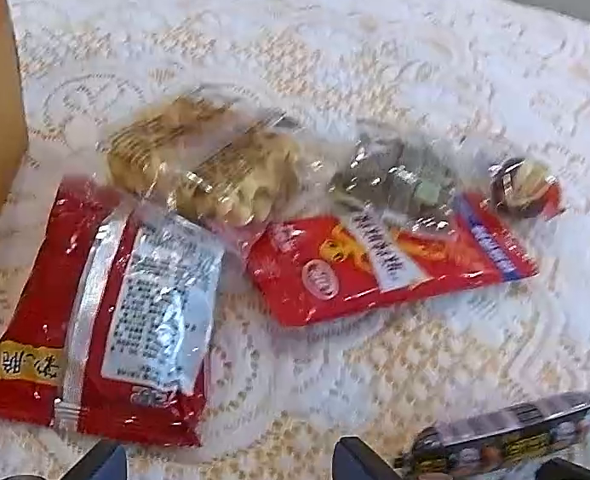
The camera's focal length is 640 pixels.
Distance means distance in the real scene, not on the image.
range the spot at x=184, y=438 to the spot at x=360, y=181	15.1 cm
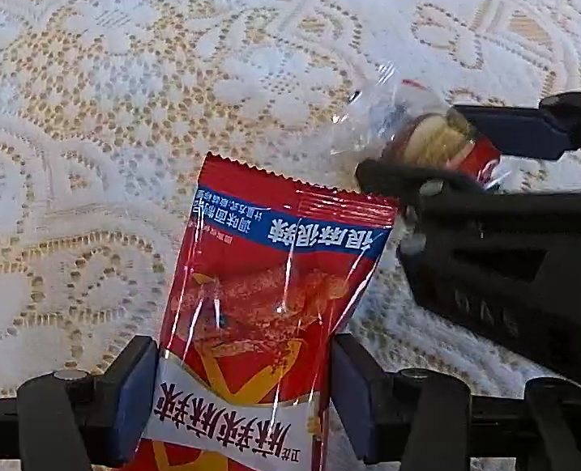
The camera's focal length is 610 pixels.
range the spot at x=122, y=134 to the spot at x=472, y=136	13.5 cm
